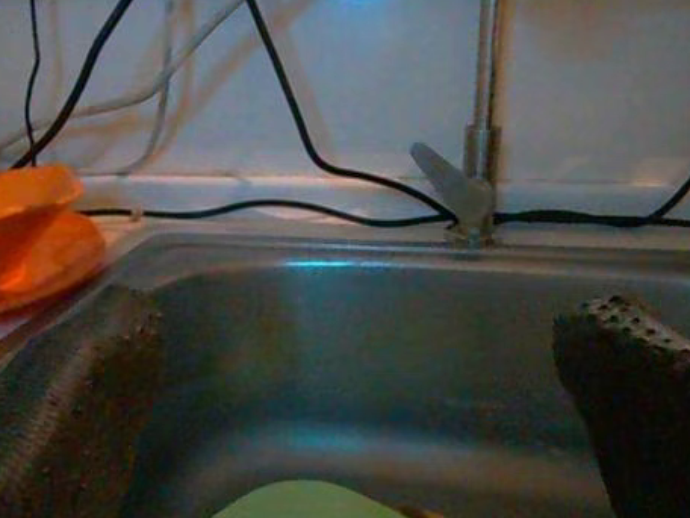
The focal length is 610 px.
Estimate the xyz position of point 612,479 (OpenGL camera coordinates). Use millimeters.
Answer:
(38, -31, -86)

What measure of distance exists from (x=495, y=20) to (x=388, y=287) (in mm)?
202

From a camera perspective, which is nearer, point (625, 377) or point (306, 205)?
point (625, 377)

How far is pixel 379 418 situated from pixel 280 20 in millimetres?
323

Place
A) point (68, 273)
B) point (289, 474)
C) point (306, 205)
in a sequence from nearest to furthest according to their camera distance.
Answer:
point (68, 273)
point (289, 474)
point (306, 205)

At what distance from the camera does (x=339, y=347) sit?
0.47m

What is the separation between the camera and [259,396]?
47.1cm

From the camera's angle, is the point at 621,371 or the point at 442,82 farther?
the point at 442,82

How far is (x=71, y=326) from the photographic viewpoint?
0.258 ft

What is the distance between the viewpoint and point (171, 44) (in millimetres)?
487

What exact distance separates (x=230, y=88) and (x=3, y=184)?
193 millimetres

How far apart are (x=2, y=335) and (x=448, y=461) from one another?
1.069 ft

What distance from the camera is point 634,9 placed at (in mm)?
458

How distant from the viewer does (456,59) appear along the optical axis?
0.48 metres

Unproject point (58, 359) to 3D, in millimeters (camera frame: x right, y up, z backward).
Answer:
(-34, -12, -72)

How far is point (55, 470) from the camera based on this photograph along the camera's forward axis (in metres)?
0.06

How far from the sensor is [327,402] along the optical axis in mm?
480

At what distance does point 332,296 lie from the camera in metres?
0.46

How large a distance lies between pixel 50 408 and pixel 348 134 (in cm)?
46.2

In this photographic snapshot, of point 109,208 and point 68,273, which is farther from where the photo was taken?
point 109,208

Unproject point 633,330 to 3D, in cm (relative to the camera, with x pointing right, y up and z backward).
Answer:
(3.9, -1.0, -8.2)

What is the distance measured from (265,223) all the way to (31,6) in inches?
10.38

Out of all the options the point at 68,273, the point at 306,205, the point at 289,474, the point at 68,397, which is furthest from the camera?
the point at 306,205
